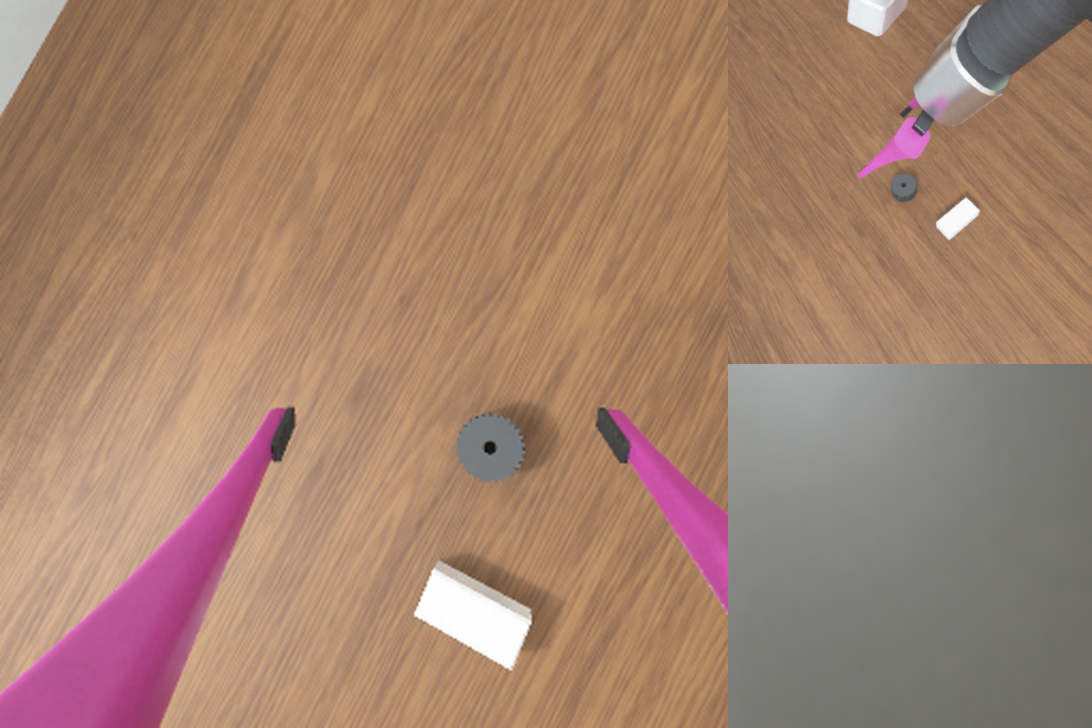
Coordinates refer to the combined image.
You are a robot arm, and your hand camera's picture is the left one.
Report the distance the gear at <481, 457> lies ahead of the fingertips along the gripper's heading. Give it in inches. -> Looks like 2.9 inches.
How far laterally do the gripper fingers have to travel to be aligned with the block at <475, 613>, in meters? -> Probably 0.019 meters right.
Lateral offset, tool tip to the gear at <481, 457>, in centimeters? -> It comes to 2.3 centimeters right.
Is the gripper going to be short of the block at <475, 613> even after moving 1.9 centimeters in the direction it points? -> Yes
